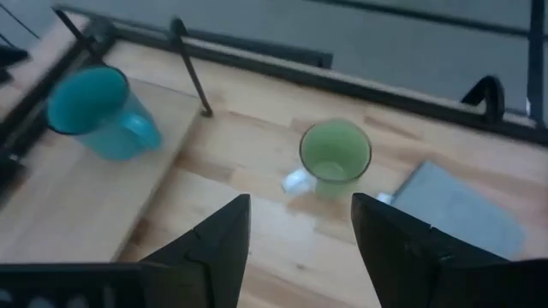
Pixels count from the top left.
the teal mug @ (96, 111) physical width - 9 centimetres
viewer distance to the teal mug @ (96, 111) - 41 centimetres
